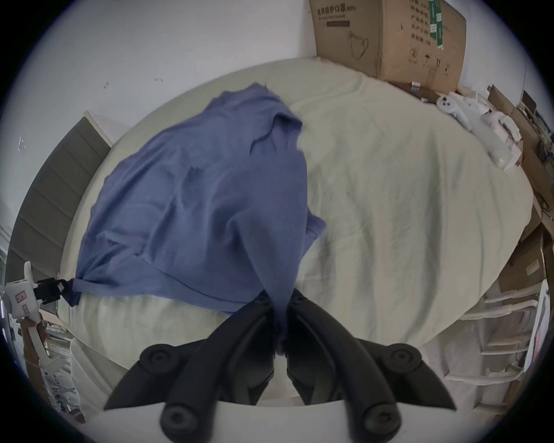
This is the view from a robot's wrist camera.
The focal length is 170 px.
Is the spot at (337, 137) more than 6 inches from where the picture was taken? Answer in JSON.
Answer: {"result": true}
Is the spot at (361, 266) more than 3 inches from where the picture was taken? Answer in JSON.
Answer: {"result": true}
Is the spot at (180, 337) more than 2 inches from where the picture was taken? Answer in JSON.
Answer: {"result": true}
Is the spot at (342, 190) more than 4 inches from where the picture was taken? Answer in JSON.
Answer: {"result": true}
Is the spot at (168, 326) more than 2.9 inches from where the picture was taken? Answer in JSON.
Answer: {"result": true}
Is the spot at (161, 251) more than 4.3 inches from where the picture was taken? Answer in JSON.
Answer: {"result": true}
